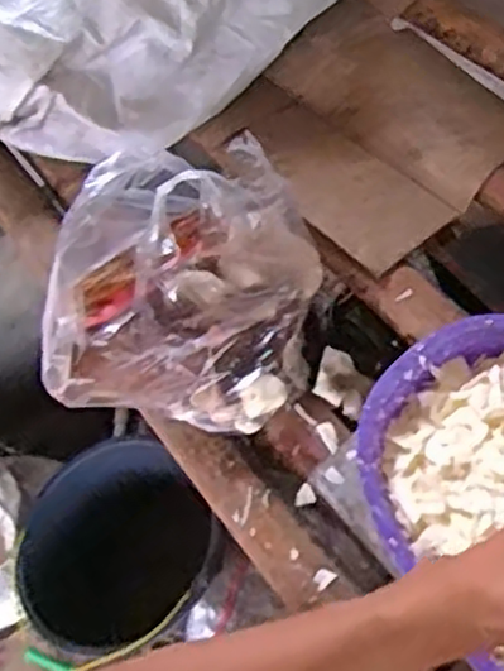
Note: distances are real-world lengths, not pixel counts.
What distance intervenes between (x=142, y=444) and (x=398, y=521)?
95.3 cm

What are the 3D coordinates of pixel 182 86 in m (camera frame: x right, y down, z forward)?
(-0.075, -0.268, 0.863)

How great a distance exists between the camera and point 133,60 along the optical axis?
0.839m

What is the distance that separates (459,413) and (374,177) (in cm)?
31.7

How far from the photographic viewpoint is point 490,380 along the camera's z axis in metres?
0.631

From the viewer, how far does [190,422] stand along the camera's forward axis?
71.3 cm

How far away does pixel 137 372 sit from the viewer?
68.8 centimetres

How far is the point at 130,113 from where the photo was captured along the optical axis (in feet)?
2.842

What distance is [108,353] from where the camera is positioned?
2.212ft

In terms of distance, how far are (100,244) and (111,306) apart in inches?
2.34

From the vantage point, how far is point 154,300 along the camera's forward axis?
2.317 feet

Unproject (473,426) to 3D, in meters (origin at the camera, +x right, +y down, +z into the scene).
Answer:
(0.165, 0.066, 0.610)

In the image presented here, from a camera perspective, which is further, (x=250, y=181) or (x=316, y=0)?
(x=316, y=0)

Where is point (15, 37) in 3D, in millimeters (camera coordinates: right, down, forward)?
(-229, -292, 799)

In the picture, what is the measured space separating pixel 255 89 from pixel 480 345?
1.364 ft

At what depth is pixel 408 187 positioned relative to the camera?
0.827 m

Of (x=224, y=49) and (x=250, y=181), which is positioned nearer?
(x=250, y=181)

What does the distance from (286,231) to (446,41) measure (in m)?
0.371

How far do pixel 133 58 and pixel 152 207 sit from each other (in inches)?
9.21

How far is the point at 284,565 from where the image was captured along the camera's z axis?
662 mm
